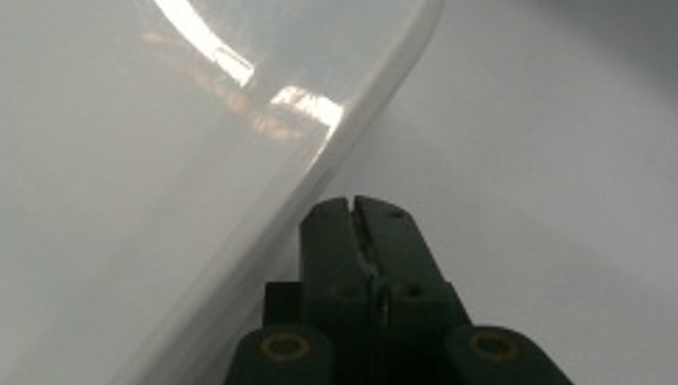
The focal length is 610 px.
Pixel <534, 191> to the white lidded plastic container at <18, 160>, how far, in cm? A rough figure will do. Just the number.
13
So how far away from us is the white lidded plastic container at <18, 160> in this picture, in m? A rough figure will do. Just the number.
0.15
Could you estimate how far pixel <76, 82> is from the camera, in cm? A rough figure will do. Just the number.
15
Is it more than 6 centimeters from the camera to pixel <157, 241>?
Yep.
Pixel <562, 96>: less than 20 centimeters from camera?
Yep.
